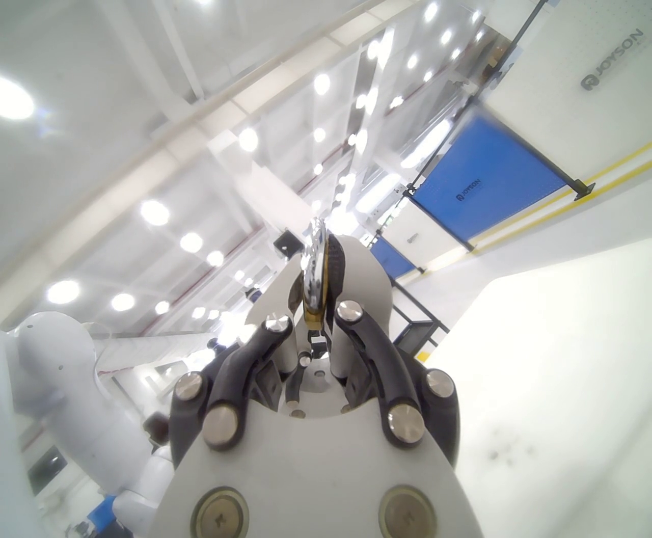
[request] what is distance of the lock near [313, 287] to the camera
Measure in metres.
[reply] Around 0.14 metres.
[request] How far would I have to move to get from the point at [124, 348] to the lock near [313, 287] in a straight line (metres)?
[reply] Somewhere around 5.26 metres.
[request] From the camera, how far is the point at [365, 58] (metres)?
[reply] I'd estimate 3.59 metres.
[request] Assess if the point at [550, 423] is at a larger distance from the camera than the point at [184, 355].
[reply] No
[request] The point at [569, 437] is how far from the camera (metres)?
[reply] That's 0.22 metres.
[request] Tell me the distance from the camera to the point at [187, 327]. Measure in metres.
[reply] Depth: 5.55 metres.
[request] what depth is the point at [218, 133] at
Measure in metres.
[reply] 2.41 metres from the camera.
